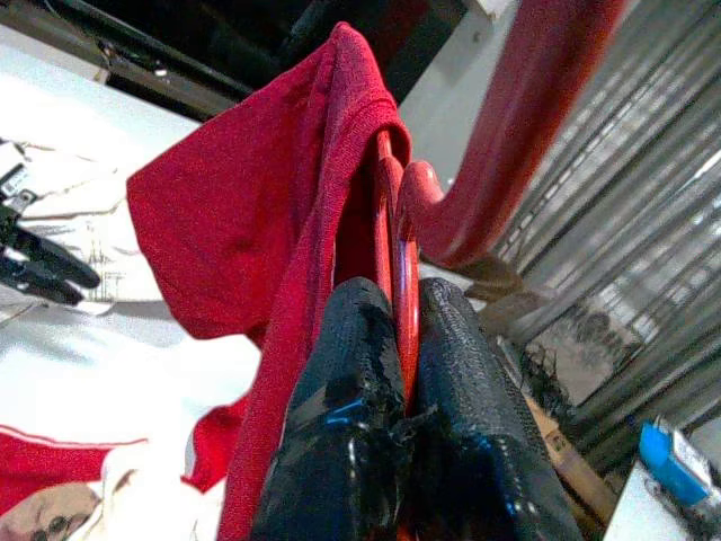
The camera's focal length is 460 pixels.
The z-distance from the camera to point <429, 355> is 0.068 m.
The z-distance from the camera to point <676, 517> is 1.161 m.
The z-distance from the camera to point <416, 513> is 0.061 m.
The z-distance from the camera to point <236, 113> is 0.272 m.
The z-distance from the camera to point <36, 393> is 0.429 m.
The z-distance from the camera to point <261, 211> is 0.290 m.
